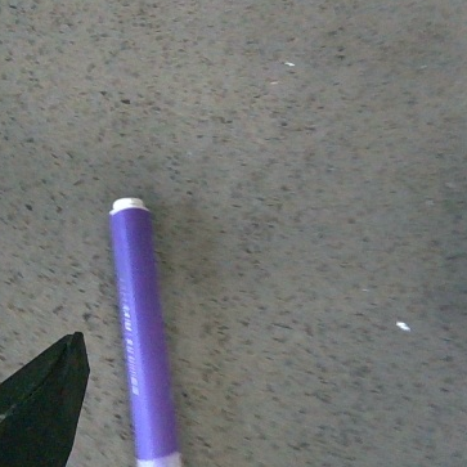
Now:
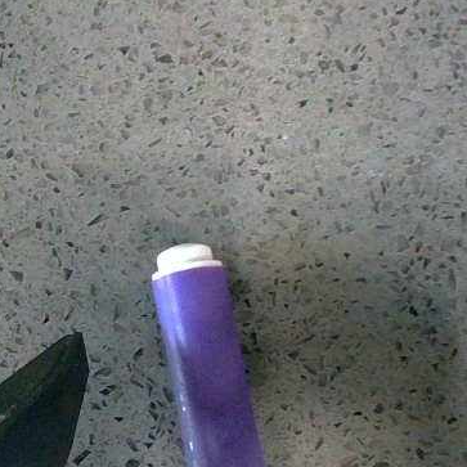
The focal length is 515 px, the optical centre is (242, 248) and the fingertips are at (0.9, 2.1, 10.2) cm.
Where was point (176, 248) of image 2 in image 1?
[125, 199]
